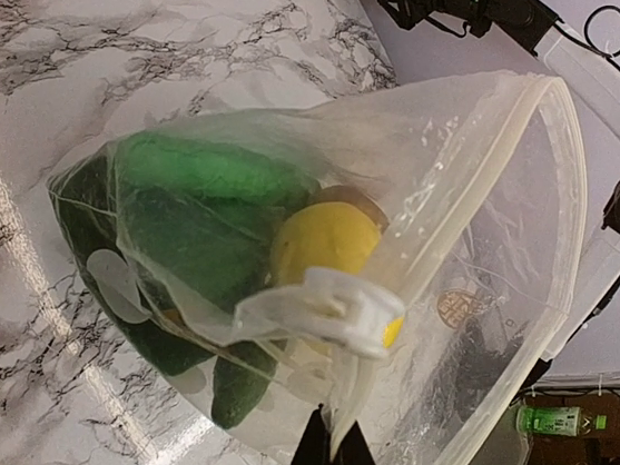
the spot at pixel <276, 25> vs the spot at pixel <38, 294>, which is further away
The spot at pixel <276, 25>.
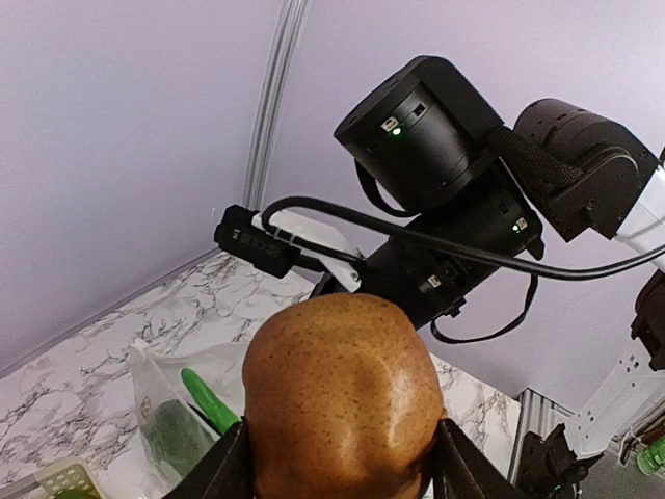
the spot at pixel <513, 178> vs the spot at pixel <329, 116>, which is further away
The spot at pixel <329, 116>.
